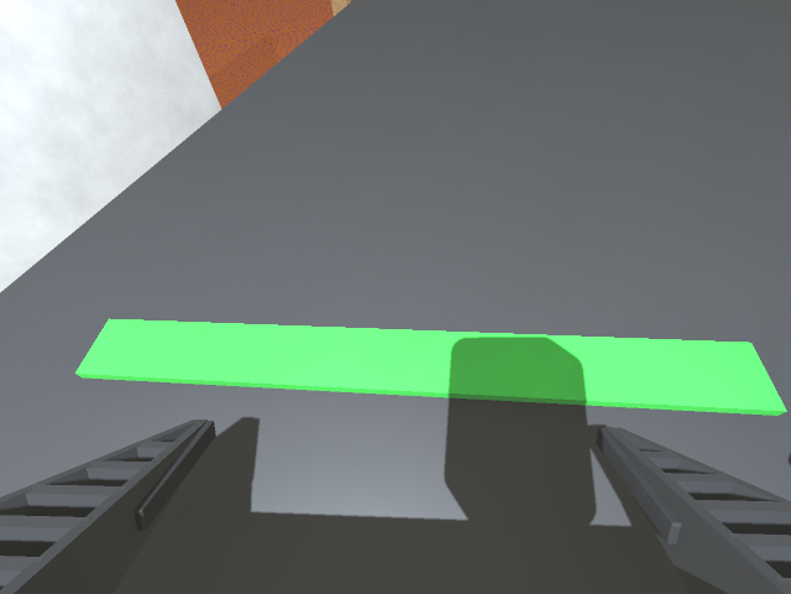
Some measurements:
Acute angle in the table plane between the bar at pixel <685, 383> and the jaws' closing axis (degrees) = 4
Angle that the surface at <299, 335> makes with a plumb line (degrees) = 90
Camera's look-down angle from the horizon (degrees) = 53
